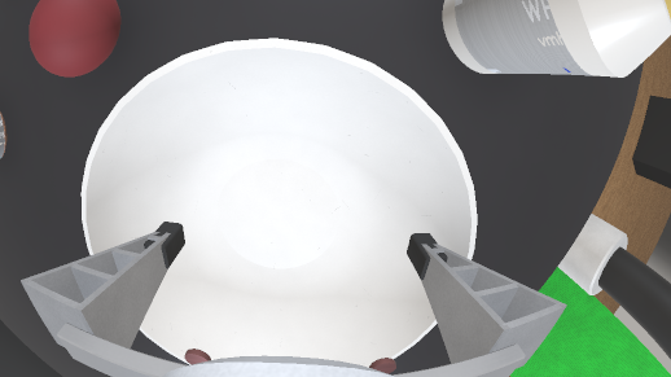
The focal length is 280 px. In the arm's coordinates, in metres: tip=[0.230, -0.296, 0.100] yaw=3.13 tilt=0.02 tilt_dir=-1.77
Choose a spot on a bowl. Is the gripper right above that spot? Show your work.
Bowl: at (281, 200)
Spot straight below the gripper: (297, 204)
Offset right in the image ≈ -0.009 m
Offset up in the image ≈ 0.003 m
Image right, in the arm's axes = (cos(yaw), sin(yaw)) = (cos(3.13), sin(3.13)) = (-1.000, 0.012)
Image up, in the arm's axes = (-sin(yaw), cos(yaw)) = (-0.012, -1.000)
Move = offset right * image right + offset up * image up = -0.009 * (-1.000, 0.012) + 0.003 * (-0.012, -1.000) = (0.009, -0.003) m
Goal = tip + move = (0.230, -0.296) + (0.009, -0.003) = (0.239, -0.299) m
Length of the move = sqrt(0.009^2 + (-0.003)^2) = 0.009 m
Lined up (within 0.02 m)? 0.009 < 0.02, so yes
